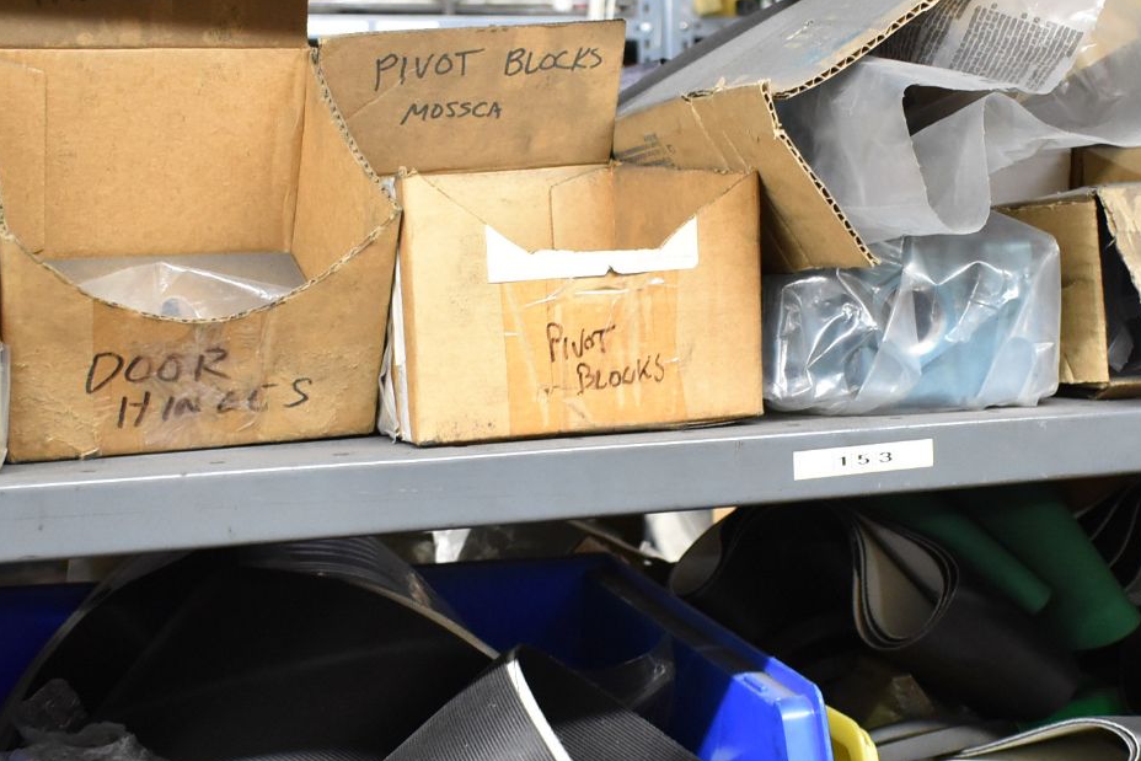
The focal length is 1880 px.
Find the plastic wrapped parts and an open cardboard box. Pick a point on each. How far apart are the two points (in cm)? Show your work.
Plastic wrapped parts: pixel (919, 327), depth ≈ 88.8 cm
Open cardboard box: pixel (166, 157), depth ≈ 88.5 cm
Offset in the image plane ≈ 36.5 cm
Depth offset = 88.8 - 88.5 = 0.3 cm
Straight-line distance = sqrt(offset in the image plane^2 + depth offset^2) = sqrt(36.5^2 + 0.3^2) = 36.5 cm
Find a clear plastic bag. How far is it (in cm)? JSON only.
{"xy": [992, 96], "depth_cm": 88.1}
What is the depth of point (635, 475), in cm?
80.1
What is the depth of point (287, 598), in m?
0.89
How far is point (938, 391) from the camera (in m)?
0.89
